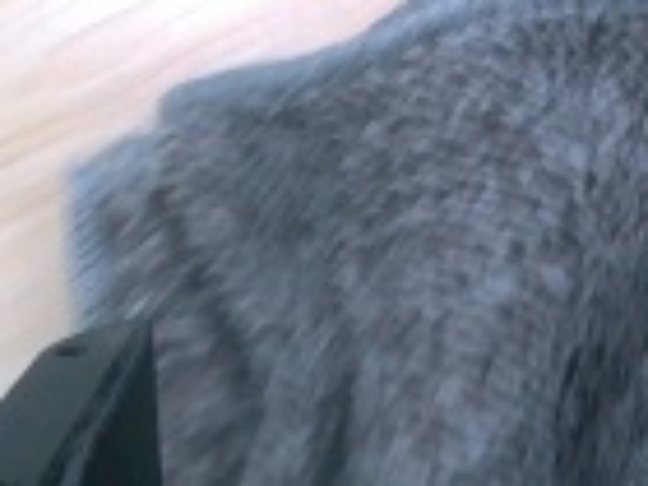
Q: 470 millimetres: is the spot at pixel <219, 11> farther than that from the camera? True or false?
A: false
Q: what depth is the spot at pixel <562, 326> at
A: 144 millimetres
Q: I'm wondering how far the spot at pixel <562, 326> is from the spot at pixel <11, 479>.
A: 92 millimetres
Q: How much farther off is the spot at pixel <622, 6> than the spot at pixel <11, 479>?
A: 101 millimetres
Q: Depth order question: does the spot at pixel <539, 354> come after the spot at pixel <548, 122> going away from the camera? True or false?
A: false
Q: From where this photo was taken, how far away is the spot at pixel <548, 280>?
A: 148 millimetres
